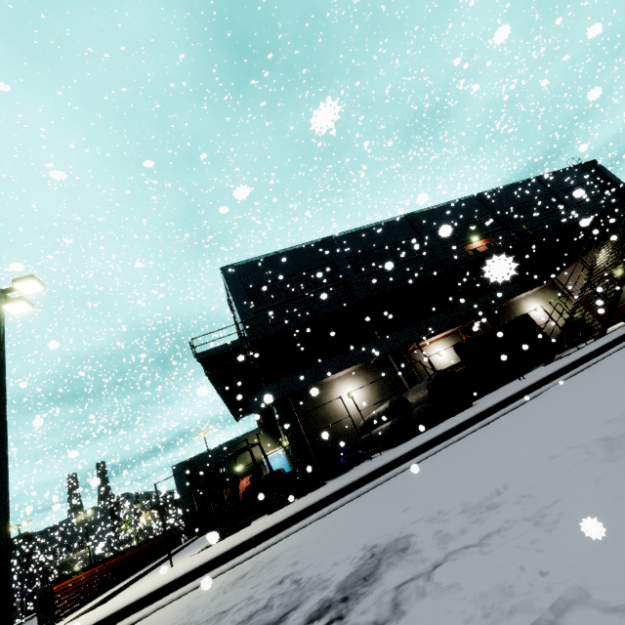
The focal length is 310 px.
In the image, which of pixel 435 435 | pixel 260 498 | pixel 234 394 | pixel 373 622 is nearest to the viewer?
pixel 373 622

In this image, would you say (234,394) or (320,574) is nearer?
(320,574)

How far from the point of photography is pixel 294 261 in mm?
23516

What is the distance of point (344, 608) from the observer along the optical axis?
2104mm

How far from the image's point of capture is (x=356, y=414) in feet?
60.8

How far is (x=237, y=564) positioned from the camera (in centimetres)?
548

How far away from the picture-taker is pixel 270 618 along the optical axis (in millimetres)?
2559

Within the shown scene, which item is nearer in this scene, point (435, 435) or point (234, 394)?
point (435, 435)

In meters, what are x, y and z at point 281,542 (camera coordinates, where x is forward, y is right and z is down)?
(5.52, -0.54, 4.06)

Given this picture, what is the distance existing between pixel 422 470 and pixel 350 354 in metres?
13.3

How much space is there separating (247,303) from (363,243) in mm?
10532

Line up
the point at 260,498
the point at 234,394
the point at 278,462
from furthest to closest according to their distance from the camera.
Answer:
1. the point at 234,394
2. the point at 278,462
3. the point at 260,498

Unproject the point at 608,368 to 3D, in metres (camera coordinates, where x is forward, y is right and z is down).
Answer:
(6.35, 6.02, 1.14)

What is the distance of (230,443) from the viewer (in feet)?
80.1

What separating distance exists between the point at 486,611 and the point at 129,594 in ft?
28.4

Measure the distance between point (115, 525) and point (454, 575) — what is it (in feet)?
297

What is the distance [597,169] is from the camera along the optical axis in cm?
3306

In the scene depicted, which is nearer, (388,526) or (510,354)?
(388,526)

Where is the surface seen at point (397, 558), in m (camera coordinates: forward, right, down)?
(2.46, 0.67, 1.94)

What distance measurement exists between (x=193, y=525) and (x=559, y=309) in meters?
30.8

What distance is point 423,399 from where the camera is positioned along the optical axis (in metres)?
14.1

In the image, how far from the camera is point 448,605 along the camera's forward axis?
1.61 m

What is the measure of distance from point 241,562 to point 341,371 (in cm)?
1316
